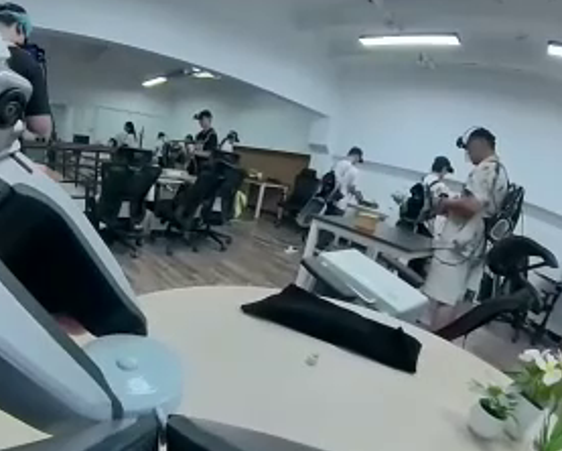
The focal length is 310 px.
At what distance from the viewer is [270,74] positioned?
4.321m

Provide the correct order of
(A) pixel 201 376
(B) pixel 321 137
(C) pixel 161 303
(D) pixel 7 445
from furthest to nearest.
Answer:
(B) pixel 321 137 → (C) pixel 161 303 → (A) pixel 201 376 → (D) pixel 7 445

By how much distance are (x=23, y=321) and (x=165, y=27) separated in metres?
3.886

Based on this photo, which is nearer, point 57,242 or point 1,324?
point 1,324

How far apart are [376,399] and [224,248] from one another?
10.935 feet

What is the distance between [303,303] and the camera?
0.697m

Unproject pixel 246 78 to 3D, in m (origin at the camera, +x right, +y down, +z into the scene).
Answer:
(-0.365, -1.968, 4.047)

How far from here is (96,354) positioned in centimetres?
10.4

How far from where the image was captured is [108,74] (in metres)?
4.146

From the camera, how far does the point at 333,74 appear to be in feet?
17.349

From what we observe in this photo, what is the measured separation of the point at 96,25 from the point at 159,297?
3.258m

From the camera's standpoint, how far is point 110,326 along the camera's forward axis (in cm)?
12.5

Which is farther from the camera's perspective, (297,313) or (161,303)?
(297,313)

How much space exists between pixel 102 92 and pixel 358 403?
5253mm

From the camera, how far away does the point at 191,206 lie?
115.71 inches

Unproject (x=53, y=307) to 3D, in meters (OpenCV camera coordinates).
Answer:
(-0.111, 0.040, 0.120)

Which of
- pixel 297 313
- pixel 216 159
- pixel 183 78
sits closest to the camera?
pixel 297 313

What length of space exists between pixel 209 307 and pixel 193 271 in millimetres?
2258

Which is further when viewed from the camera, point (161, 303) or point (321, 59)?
point (321, 59)

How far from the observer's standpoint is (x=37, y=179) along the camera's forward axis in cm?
11.4

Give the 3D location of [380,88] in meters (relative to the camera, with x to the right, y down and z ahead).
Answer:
(1.649, -2.146, 5.020)

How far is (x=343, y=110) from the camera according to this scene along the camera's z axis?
5392 millimetres

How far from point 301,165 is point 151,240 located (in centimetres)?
308.6
